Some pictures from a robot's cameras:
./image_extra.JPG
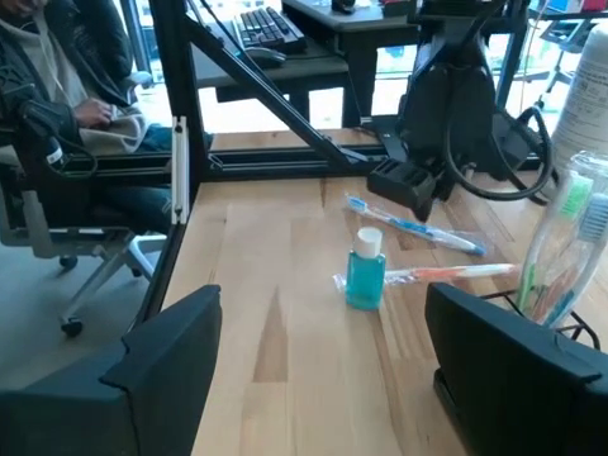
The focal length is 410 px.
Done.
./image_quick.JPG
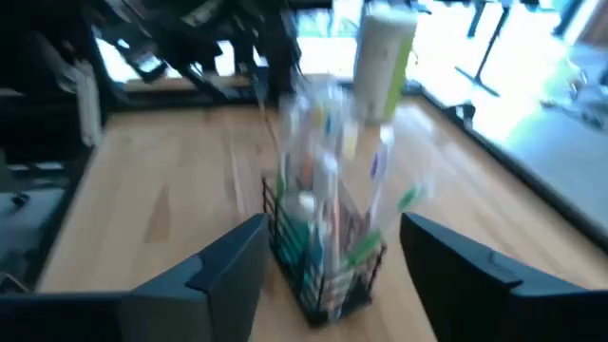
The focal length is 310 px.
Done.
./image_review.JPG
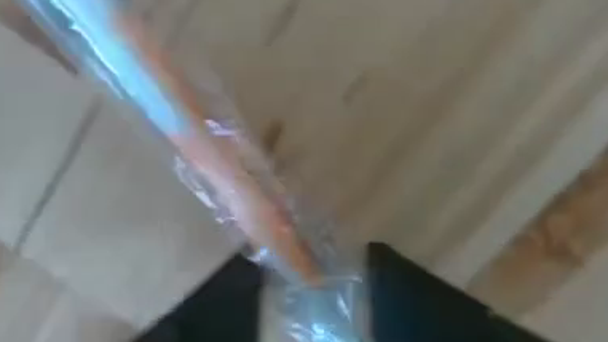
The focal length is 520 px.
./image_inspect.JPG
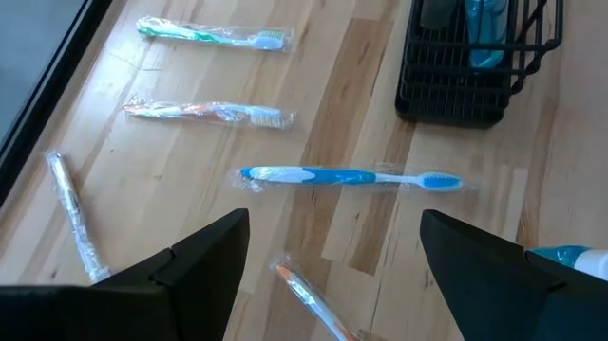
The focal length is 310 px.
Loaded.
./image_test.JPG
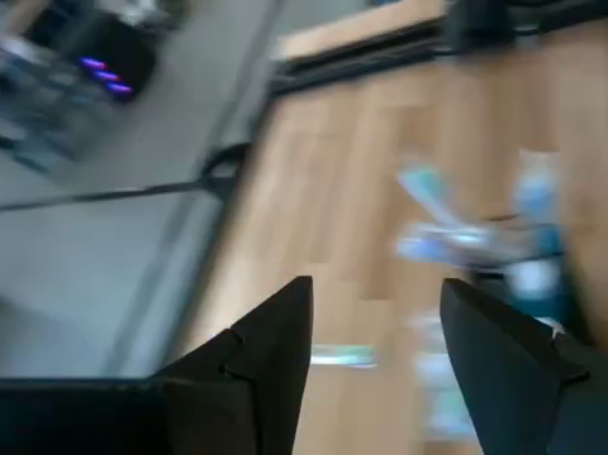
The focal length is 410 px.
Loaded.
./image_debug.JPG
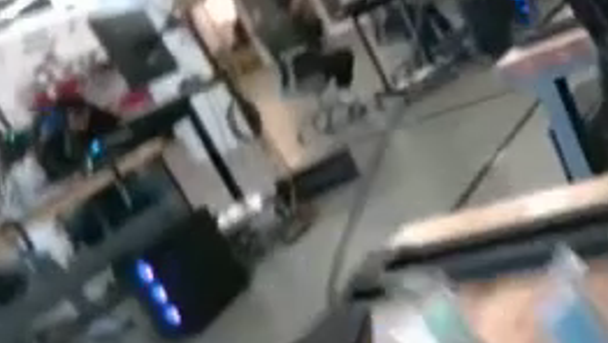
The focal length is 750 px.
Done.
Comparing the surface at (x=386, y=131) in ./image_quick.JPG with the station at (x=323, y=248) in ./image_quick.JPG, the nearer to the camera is the station at (x=323, y=248) in ./image_quick.JPG.
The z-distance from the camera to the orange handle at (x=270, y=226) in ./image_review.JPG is 8.0 centimetres.
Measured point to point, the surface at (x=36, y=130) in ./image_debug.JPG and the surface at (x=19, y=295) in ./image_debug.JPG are 78.6 centimetres apart.
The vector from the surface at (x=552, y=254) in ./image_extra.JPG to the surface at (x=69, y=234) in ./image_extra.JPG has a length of 129.1 centimetres.
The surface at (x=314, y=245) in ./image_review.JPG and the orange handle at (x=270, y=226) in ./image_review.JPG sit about 0.8 centimetres from each other.
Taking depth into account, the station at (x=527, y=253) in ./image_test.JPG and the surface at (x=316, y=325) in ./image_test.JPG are 25.0 centimetres apart.
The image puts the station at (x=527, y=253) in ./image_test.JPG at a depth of 26.7 centimetres.
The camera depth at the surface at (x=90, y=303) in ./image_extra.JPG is 154.8 centimetres.
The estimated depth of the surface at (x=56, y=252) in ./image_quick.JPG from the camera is 37.2 centimetres.
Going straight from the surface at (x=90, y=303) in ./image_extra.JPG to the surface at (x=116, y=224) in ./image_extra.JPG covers 56.7 centimetres.
